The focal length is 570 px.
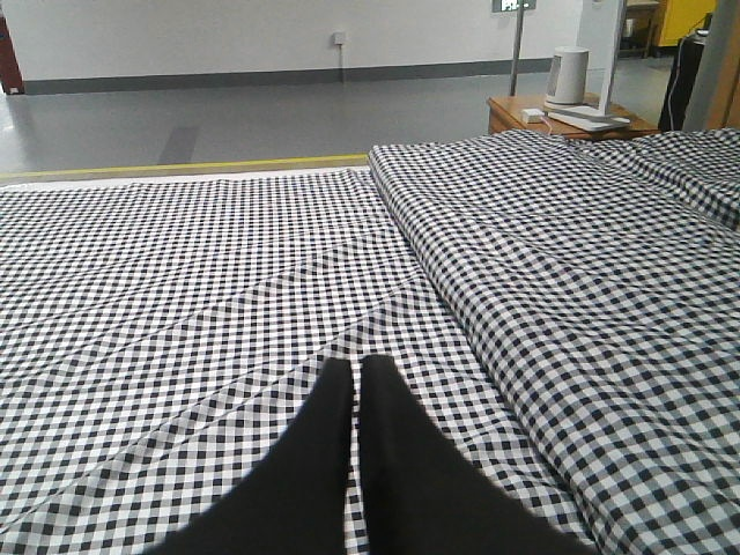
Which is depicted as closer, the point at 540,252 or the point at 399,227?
the point at 540,252

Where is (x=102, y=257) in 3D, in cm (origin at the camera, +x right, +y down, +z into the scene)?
(-48.9, 0.4, 111.0)

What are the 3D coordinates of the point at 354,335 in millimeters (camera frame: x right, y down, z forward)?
(-4, 122, 859)

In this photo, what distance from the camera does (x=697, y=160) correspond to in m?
1.397

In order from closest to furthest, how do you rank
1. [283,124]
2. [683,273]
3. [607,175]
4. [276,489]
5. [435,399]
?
1. [276,489]
2. [435,399]
3. [683,273]
4. [607,175]
5. [283,124]

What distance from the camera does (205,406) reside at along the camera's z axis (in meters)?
0.734

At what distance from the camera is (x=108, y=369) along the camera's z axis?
2.657ft

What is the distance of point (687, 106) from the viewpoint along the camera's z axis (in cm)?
206.4

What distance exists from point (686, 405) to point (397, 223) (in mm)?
680

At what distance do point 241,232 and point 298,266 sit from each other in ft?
0.662

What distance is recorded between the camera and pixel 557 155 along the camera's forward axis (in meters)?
1.272

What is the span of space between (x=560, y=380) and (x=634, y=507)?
159 mm

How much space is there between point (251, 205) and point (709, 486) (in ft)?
3.347

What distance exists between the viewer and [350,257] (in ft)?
3.559

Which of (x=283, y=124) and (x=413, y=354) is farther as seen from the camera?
(x=283, y=124)

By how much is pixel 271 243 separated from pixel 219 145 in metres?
2.368

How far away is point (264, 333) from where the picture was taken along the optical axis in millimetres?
881

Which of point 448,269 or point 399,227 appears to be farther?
point 399,227

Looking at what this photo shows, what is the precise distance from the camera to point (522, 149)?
132.2cm

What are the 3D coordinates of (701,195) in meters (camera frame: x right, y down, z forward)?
(0.676, -0.116, 1.138)

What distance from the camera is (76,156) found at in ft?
10.652

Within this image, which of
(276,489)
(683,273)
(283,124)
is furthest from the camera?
(283,124)

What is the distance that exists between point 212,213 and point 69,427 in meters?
0.641
